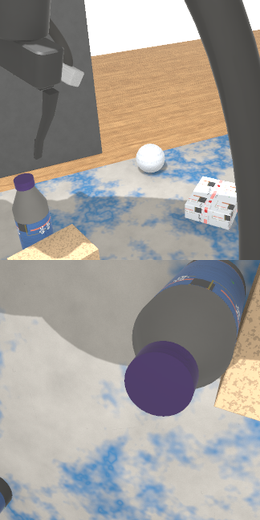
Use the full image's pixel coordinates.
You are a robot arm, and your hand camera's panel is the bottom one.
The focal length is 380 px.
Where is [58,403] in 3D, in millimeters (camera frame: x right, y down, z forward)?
(-72, 14, 395)

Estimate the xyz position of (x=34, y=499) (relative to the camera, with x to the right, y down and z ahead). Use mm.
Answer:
(-117, 134, 477)

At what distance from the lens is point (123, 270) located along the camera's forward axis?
1.016 ft

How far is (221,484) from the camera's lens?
0.379m

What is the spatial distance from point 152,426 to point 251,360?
149mm

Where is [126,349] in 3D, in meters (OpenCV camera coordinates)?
(-0.003, -0.036, 0.342)

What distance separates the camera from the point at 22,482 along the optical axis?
1.540ft

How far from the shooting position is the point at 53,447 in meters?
0.426

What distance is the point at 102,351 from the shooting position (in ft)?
1.152

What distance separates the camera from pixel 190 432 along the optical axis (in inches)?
14.22

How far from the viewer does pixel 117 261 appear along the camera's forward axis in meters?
0.308

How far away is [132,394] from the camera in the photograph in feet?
0.544

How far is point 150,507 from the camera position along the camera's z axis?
42.3 centimetres
